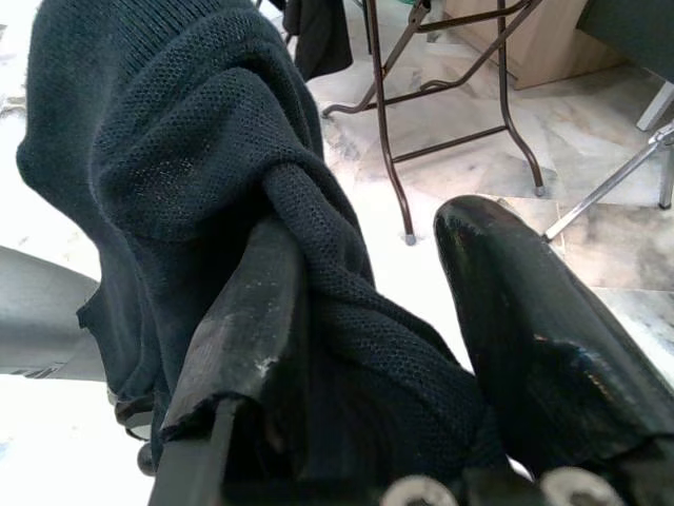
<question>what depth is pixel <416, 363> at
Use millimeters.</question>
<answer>Around 69 mm.</answer>
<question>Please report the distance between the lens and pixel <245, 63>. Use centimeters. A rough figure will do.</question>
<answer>Around 8 cm.</answer>
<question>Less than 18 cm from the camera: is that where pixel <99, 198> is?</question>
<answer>Yes</answer>
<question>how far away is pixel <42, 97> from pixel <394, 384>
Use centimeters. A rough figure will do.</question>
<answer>About 11 cm apart.</answer>
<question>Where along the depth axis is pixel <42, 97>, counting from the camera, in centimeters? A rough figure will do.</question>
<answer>The camera is 11 cm from pixel <42, 97>.</answer>
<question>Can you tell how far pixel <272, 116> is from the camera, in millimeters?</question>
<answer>81 mm or so.</answer>
